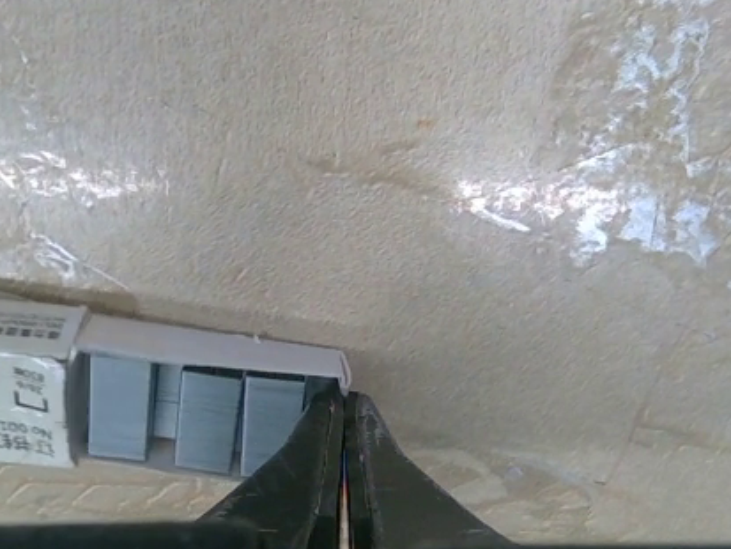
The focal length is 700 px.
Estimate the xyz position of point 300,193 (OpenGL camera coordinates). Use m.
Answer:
(-0.013, 0.016, -0.138)

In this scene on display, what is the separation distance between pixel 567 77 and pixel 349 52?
4.0 centimetres

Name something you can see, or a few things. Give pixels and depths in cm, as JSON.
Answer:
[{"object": "grey-blue tray", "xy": [206, 355], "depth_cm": 14.1}]

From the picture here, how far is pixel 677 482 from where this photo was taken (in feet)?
0.56

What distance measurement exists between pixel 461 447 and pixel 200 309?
0.07 m

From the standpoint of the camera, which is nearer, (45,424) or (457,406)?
(45,424)

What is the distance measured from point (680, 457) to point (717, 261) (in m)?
0.05

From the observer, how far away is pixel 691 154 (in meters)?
0.14

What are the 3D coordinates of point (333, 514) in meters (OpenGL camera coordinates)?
(-0.004, -0.029, -0.083)

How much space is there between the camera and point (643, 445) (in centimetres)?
16.4

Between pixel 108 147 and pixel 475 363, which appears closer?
pixel 108 147

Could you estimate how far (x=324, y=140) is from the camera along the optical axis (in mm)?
134

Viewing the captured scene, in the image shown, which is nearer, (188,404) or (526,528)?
(188,404)

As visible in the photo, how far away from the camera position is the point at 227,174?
0.14 m

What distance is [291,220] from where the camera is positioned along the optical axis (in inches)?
5.51

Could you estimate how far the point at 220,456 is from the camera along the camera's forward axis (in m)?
0.14

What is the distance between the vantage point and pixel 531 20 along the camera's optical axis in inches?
4.98

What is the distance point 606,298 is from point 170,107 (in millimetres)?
96
